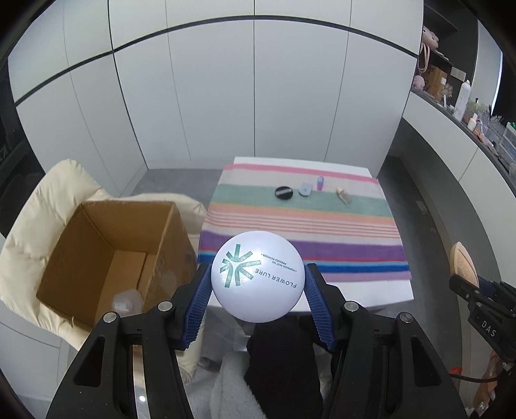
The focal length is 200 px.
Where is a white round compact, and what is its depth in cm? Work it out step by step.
Position in the image: (258, 274)
Edge pixels: (211, 279), (304, 274)
Apparent size = sqrt((304 - 211)**2 + (279 - 274)**2) = 93 px
Real size ~ 5.3 cm
Depth = focal length * real size / apparent size = 200 * 5.3 / 93 = 11.4 cm
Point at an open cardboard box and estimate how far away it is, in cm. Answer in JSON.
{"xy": [107, 258], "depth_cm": 46.8}
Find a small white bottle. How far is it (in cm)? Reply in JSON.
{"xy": [124, 301], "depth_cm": 37.9}
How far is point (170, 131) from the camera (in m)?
1.173
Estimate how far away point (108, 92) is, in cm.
79.0
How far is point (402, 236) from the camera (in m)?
1.036
